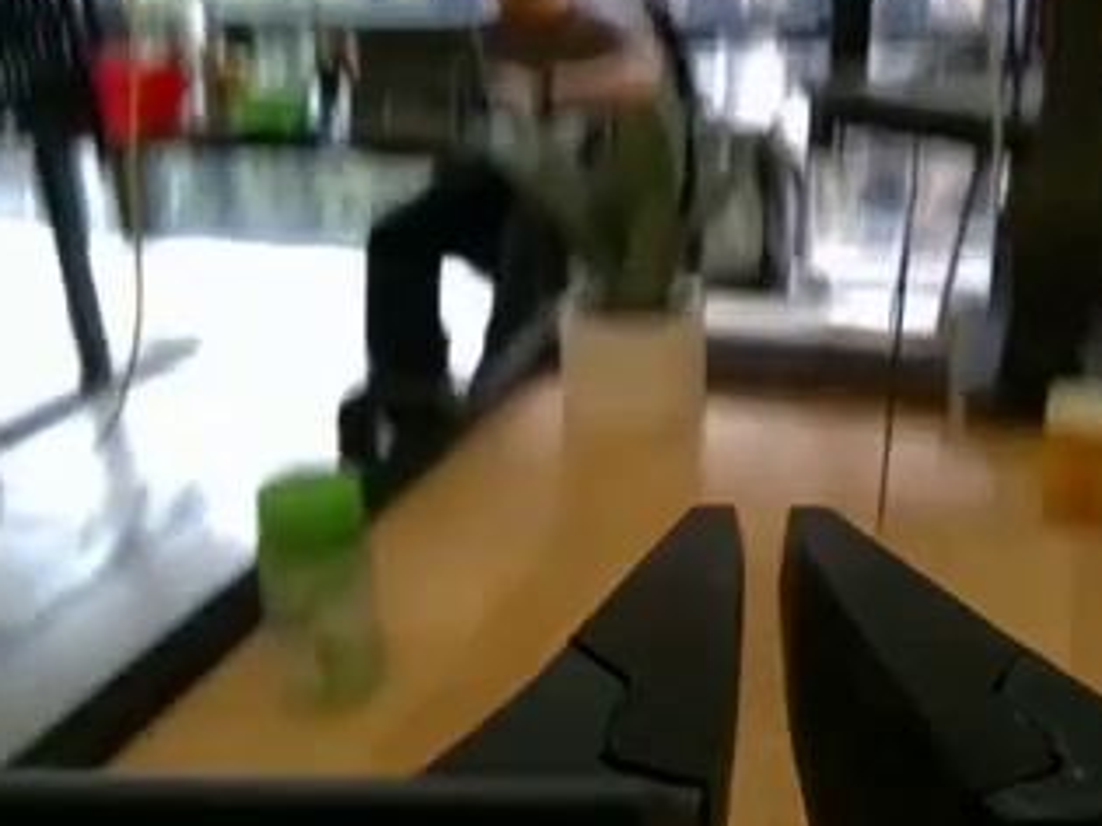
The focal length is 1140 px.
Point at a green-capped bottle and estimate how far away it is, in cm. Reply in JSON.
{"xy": [313, 551], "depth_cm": 46.6}
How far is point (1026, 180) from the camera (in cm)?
71.6
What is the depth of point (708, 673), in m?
0.071
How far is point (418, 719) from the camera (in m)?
0.480
